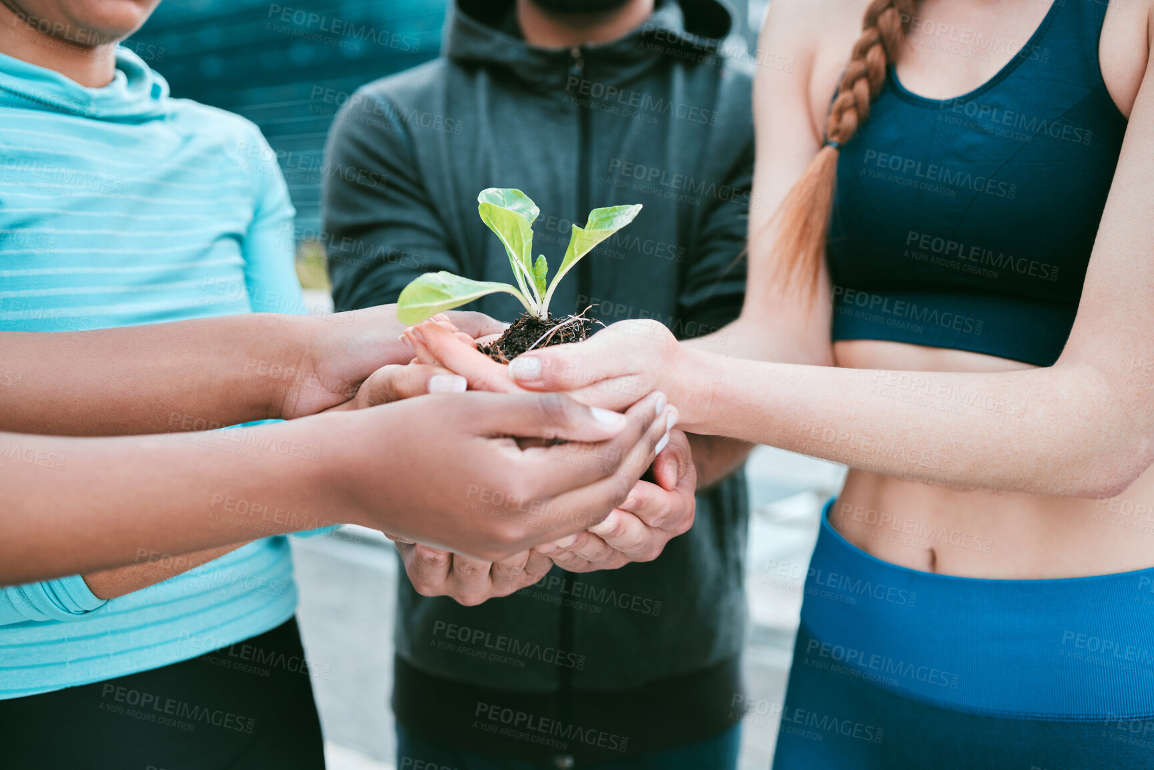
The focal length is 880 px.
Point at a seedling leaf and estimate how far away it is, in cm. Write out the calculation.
Position in the image: (446, 295)
Edges: (397, 301), (515, 287)
Apparent size = sqrt((515 - 397)**2 + (301 - 287)**2) = 119 px
Actual size ~ 5.7 cm
Depth = focal length * actual size / apparent size = 880 * 5.7 / 119 = 42.2 cm
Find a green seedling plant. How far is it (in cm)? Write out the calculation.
Position in the image: (519, 252)
Edges: (397, 309), (639, 203)
Apparent size = sqrt((639 - 397)**2 + (309 - 203)**2) = 264 px
Actual size ~ 14.3 cm
Depth = focal length * actual size / apparent size = 880 * 14.3 / 264 = 47.7 cm
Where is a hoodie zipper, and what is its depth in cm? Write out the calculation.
Position in the image: (583, 171)
Edges: (579, 47), (583, 307)
Apparent size = sqrt((583 - 579)**2 + (307 - 47)**2) = 260 px
Actual size ~ 19.5 cm
Depth = focal length * actual size / apparent size = 880 * 19.5 / 260 = 66.0 cm
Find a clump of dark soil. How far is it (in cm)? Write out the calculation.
Position in the image: (536, 335)
Edges: (480, 350), (591, 321)
Apparent size = sqrt((591 - 480)**2 + (350 - 321)**2) = 115 px
Actual size ~ 6.4 cm
Depth = focal length * actual size / apparent size = 880 * 6.4 / 115 = 49.0 cm
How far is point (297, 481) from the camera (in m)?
0.377
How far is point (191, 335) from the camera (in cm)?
49.5
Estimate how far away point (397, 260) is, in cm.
64.0
